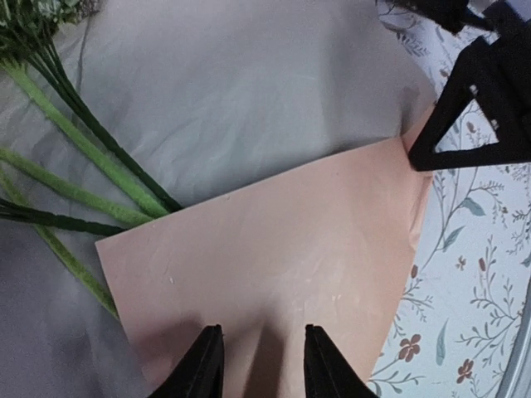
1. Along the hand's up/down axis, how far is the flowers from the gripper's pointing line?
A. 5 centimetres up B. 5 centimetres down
A
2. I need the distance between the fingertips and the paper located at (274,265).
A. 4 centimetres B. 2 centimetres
A
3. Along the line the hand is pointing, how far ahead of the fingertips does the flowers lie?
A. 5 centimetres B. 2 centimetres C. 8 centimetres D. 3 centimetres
C
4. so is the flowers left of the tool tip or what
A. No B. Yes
B
